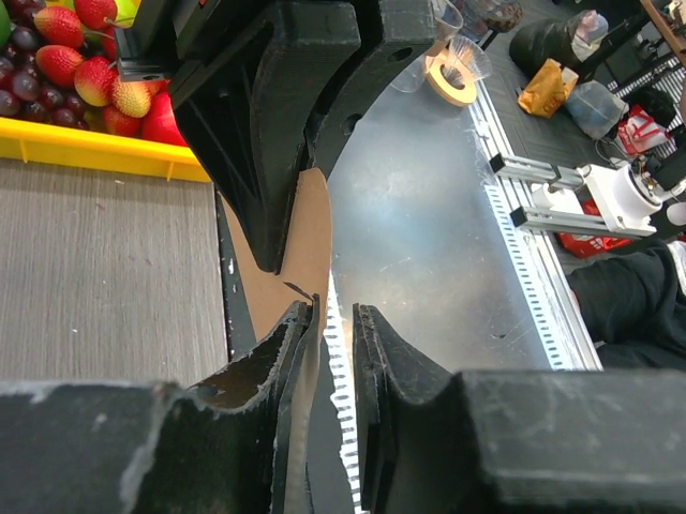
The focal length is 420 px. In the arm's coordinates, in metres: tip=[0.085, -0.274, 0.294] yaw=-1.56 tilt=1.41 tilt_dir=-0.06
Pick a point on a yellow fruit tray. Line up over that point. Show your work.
Yellow fruit tray: pixel (27, 141)
Spot straight below the gripper: (200, 422)
Offset right in the picture ≈ -0.189 m
Offset up in the picture ≈ 0.210 m
Picture right, in the arm's axes = (cos(yaw), sin(yaw)) = (cos(-1.56), sin(-1.56)) = (0.011, -1.000)
Picture up, in the arm's axes = (-sin(yaw), cos(yaw)) = (1.000, 0.011)
Move = offset right × picture right + offset up × picture up = -0.189 × (0.011, -1.000) + 0.210 × (1.000, 0.011) = (0.208, 0.191) m
Goal = tip + move = (0.085, -0.274) + (0.208, 0.191) = (0.293, -0.083) m
Length of the move = √(0.208² + 0.191²) = 0.282 m
Lined up already (within 0.02 m)? 0.282 ≥ 0.02, so no
